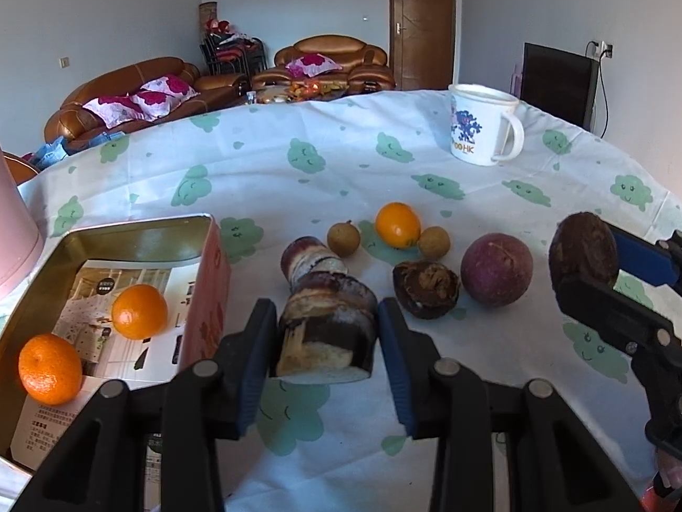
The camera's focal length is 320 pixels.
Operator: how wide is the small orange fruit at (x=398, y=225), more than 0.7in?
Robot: yes
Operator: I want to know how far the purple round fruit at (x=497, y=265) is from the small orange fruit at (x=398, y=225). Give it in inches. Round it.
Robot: 3in
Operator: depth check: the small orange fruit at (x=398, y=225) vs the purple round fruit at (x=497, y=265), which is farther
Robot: the small orange fruit
